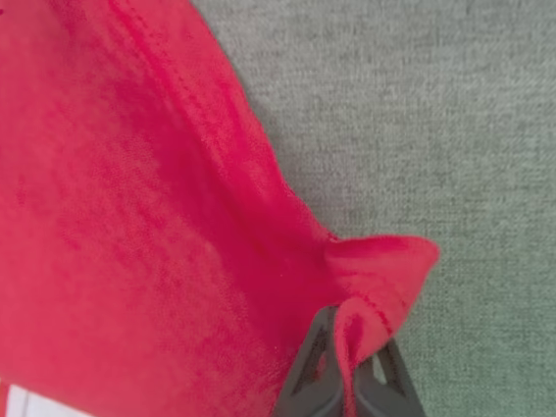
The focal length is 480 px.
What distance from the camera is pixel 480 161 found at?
0.108 metres

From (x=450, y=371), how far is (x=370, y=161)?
5.6 centimetres

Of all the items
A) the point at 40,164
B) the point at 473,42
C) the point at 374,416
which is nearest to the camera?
the point at 374,416

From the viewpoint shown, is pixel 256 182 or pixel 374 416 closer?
pixel 374 416

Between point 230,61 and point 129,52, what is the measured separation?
2.5cm

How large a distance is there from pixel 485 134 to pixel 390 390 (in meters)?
0.064

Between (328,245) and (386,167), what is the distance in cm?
2.4

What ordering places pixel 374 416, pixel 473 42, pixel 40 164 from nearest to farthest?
pixel 374 416 → pixel 473 42 → pixel 40 164

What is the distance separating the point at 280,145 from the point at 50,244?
0.061 metres

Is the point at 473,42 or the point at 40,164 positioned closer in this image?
the point at 473,42

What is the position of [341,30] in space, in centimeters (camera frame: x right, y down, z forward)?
(1.5, -4.2, 11.5)

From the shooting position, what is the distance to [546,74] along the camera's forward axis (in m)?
0.103

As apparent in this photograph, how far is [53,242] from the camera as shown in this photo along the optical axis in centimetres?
12.6

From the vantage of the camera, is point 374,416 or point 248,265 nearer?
point 374,416

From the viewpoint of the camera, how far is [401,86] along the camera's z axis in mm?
112

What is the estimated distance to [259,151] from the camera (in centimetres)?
11.7

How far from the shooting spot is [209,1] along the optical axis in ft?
0.406

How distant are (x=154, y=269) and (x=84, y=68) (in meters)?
0.052

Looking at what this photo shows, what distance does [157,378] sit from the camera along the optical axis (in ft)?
0.383

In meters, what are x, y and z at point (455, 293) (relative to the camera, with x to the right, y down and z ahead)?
(0.043, 0.021, 0.113)

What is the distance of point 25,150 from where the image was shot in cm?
13.0

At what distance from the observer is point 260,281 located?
0.378 feet

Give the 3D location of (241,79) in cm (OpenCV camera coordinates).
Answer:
(-0.8, -3.1, 12.3)
